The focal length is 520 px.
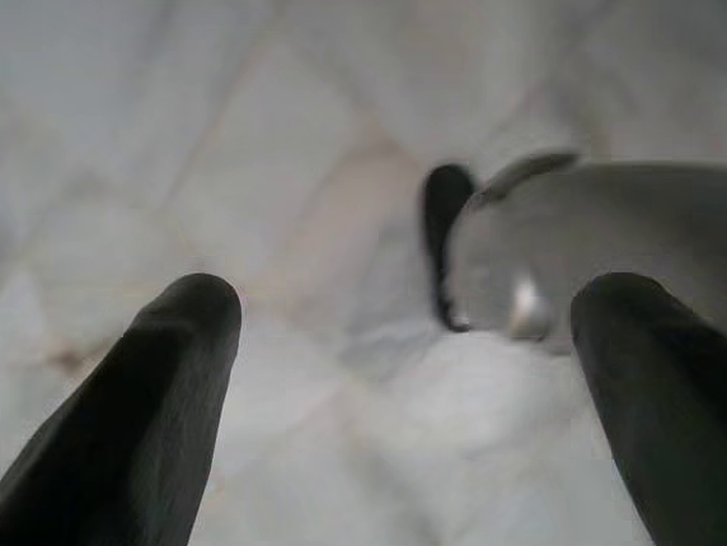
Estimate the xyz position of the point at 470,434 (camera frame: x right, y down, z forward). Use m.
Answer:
(0.130, 0.196, 0.620)

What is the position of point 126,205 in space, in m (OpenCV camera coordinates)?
(-0.276, -0.078, 0.599)

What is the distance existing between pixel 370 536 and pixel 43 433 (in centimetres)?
66.2

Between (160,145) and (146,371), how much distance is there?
57.9 centimetres

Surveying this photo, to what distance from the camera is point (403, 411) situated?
0.619m

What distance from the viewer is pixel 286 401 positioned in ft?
2.044

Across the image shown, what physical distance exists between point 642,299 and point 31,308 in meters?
0.701

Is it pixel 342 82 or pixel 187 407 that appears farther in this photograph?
pixel 342 82

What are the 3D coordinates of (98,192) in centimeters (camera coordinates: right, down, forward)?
(-30.8, -9.3, 59.9)

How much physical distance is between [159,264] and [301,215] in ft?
0.587

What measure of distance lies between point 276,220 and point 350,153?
0.373 ft

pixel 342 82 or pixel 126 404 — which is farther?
pixel 342 82

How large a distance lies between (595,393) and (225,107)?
0.562m

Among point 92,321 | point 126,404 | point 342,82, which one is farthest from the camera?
point 92,321

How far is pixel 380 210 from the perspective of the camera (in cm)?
58.8

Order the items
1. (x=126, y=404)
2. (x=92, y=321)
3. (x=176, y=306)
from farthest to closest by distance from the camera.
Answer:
1. (x=92, y=321)
2. (x=176, y=306)
3. (x=126, y=404)

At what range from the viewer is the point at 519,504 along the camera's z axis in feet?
2.070

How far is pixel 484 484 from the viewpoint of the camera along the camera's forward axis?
628mm

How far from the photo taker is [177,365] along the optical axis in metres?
0.071

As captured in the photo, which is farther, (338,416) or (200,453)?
(338,416)

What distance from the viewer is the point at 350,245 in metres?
0.593

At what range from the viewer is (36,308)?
0.623 m

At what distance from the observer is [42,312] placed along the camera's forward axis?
62.3cm
